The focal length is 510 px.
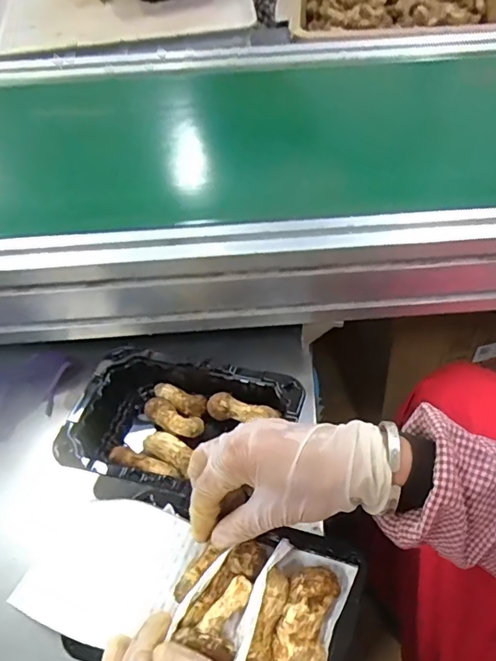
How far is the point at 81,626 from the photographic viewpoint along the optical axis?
31.1cm

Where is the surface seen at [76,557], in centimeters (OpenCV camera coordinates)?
(-12.4, 17.0, 36.2)

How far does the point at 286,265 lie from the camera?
444 mm

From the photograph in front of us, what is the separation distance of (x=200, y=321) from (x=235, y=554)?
0.730ft

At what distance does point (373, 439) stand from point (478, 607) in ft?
0.70

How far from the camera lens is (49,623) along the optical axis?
31.9cm

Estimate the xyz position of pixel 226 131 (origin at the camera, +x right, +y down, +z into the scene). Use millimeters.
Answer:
(-14, -223, 730)

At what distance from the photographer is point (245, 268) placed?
0.45m

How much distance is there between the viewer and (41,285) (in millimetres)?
466

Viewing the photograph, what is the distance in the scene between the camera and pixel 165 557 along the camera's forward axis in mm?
341

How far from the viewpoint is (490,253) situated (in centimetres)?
42.4

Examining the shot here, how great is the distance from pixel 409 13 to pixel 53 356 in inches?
42.96

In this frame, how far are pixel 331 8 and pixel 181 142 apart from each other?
24.26 inches

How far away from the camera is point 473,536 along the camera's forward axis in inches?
11.30

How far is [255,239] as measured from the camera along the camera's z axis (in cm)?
44.0

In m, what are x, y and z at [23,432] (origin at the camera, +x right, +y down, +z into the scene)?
(-0.197, 0.103, 0.485)
